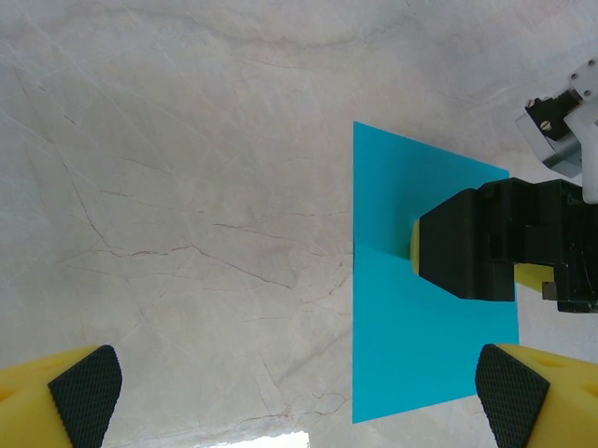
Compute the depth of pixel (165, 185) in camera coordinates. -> 0.175 m
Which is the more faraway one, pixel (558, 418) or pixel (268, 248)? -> pixel (268, 248)
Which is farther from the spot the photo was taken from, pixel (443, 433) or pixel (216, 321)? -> pixel (443, 433)
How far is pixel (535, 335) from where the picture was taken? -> 0.335 m
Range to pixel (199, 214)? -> 0.183 m
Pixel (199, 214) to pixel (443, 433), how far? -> 0.228 m
